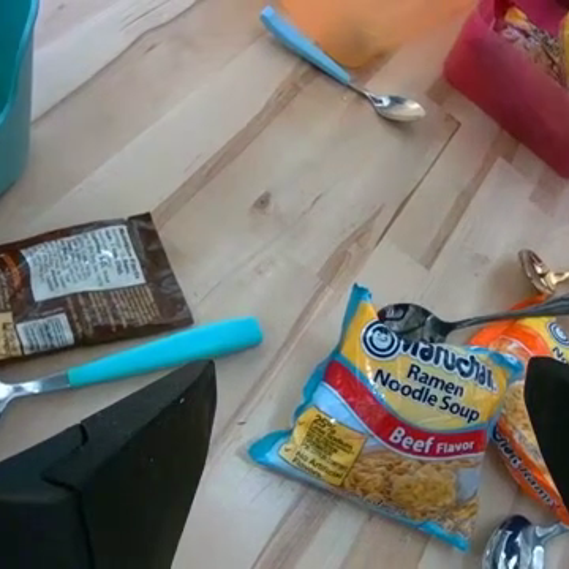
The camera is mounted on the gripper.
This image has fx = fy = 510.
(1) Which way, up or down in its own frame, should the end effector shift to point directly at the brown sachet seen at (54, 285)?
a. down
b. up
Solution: a
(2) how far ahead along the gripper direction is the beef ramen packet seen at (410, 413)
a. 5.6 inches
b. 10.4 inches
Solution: a
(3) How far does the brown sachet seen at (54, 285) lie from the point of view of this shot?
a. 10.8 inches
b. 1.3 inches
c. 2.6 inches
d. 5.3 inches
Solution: a
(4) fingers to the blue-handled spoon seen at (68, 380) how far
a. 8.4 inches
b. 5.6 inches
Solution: a
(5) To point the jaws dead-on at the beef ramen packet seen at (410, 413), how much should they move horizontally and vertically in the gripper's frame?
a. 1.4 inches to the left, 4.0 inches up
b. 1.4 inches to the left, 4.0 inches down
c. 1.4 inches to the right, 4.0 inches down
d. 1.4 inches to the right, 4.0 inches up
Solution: c
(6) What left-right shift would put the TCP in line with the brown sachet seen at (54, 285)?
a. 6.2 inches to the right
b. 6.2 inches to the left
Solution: b
